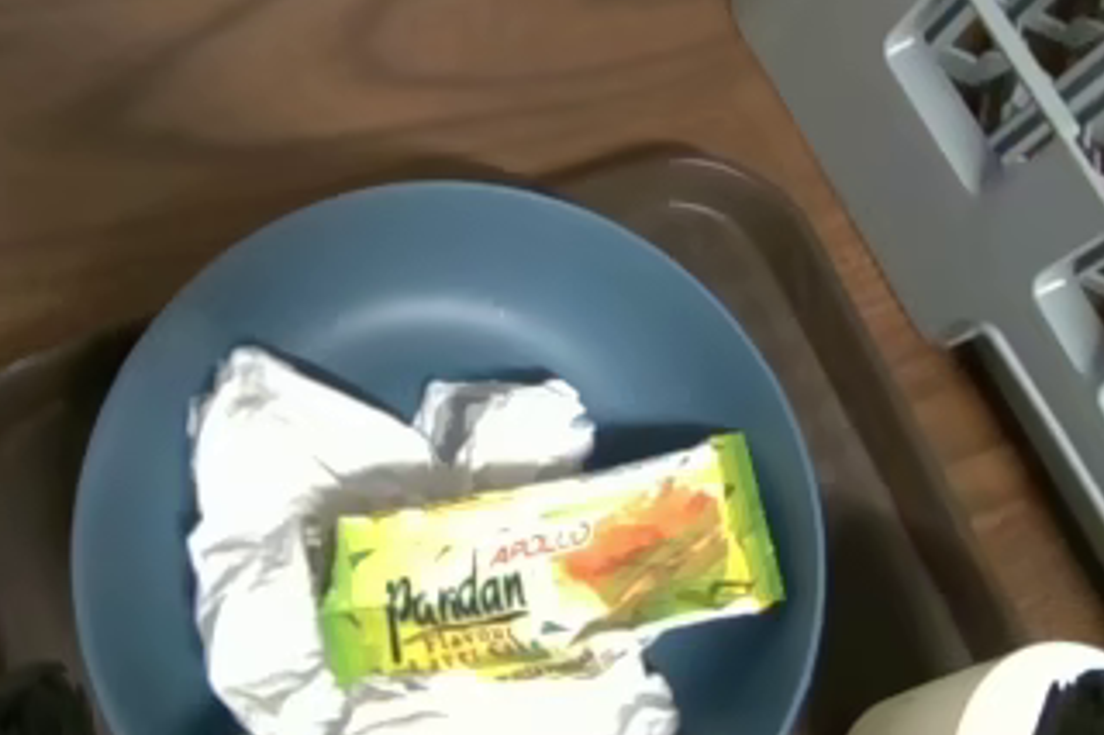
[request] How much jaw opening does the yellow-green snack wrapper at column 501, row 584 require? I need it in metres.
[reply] 0.052 metres
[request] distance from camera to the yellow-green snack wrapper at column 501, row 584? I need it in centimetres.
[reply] 31.8 centimetres
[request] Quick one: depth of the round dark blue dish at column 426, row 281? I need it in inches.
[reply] 13.6 inches
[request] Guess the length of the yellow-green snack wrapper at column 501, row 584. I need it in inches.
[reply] 5.1 inches
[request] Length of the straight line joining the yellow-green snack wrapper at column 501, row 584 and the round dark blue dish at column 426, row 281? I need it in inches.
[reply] 3.7 inches
